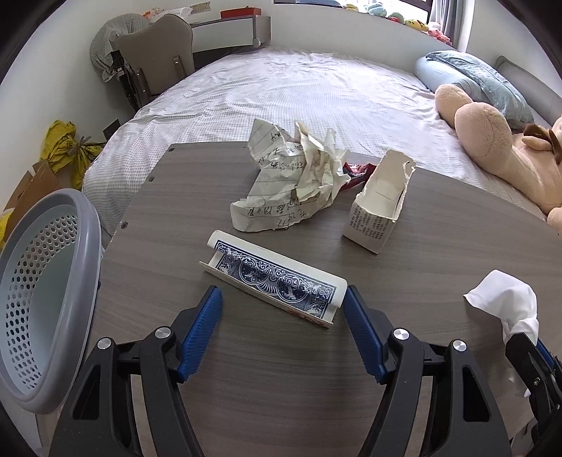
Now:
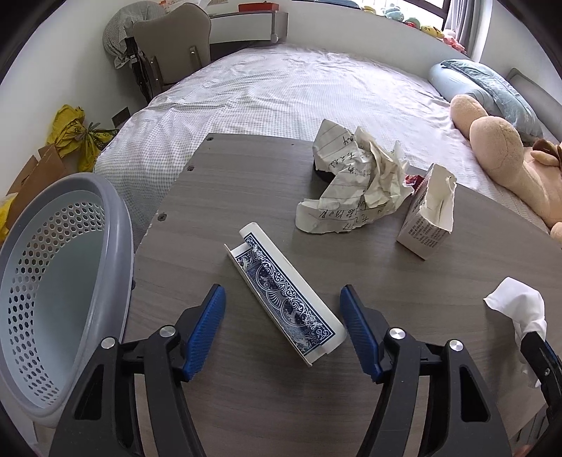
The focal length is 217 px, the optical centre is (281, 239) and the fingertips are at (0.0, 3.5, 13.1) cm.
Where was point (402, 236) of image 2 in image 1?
[345, 229]
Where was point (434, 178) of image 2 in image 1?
[386, 164]
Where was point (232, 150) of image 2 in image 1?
[192, 159]
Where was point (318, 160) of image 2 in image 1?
[253, 159]
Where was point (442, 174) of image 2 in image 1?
[397, 160]
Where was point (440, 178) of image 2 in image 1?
[396, 164]
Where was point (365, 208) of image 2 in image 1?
[299, 202]
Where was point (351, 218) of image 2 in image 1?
[283, 214]
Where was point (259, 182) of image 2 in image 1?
[221, 187]
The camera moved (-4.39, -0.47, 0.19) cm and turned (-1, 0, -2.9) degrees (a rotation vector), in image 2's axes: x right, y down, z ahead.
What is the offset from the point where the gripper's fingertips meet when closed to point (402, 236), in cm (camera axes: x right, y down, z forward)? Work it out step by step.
Same point in image 1: (345, 229)
Lens distortion: too large to triangulate
Depth by eye ~ 14.1 cm
Right of the camera ~ 8.8 cm
Down from the camera ~ -0.3 cm
From the fingertips = (right, down, depth) - fingertips = (8.8, -0.3, 14.1) - (0.0, 3.5, 13.1) = (8.8, -3.8, 1.0) cm
Between the fingers? no
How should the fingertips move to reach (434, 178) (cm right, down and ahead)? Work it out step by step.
Same point in image 1: (386, 164)
Lens distortion: too large to triangulate
Depth by eye ~ 13.9 cm
Right of the camera ~ 12.4 cm
Down from the camera ~ -5.0 cm
From the fingertips = (right, down, depth) - fingertips = (12.4, -5.0, 13.9) - (0.0, 3.5, 13.1) = (12.4, -8.5, 0.8) cm
Between the fingers? no
